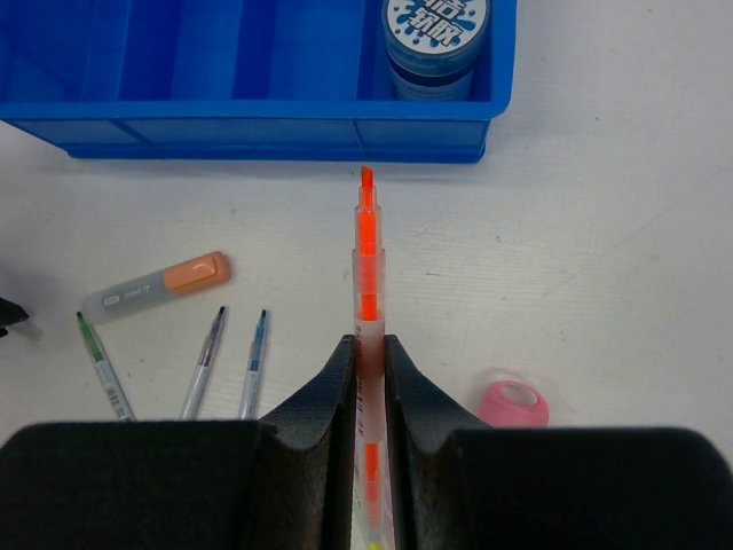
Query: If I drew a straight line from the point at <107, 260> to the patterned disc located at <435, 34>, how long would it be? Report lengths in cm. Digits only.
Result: 29.5
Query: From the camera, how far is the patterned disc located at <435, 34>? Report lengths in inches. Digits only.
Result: 10.3
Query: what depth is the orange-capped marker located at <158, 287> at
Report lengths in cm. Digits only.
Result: 33.2
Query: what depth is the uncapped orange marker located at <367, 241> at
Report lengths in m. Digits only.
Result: 0.130
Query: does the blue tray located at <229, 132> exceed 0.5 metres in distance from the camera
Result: No
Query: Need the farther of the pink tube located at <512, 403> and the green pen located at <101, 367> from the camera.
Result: green pen
